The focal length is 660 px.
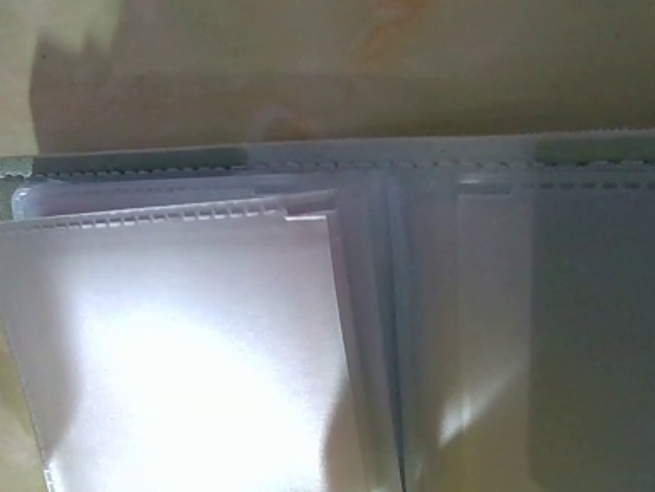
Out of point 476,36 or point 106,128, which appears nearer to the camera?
point 476,36

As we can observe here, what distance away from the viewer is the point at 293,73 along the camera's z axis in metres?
0.09

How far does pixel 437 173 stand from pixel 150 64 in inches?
2.09

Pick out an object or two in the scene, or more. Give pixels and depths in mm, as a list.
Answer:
- sleeve pages (185, 397): 102 mm

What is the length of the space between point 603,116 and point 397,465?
0.169ft

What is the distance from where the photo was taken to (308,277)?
0.286 feet

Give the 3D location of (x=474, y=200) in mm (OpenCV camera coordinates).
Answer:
(17, -5, 76)

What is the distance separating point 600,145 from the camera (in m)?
0.07

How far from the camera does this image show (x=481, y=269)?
0.08 m

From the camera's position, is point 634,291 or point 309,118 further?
point 309,118

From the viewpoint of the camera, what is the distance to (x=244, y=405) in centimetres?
9.7

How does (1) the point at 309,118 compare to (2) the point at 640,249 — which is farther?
(1) the point at 309,118

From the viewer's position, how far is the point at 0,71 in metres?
0.13

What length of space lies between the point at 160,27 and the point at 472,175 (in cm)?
5.6

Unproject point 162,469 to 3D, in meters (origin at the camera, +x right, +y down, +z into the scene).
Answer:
(-0.028, 0.038, 0.109)

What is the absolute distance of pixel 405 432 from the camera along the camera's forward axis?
0.09m

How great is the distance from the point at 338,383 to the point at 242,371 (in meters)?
0.01

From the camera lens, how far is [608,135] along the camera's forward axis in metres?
0.07
